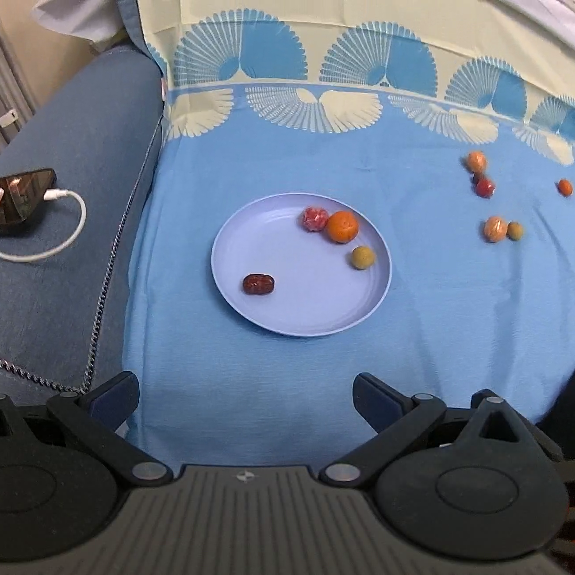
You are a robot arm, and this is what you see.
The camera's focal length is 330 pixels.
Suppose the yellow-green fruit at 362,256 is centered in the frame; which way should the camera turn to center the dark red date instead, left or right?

left

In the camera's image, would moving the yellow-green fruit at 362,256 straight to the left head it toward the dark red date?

yes

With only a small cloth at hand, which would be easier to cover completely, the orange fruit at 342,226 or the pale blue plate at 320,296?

the orange fruit

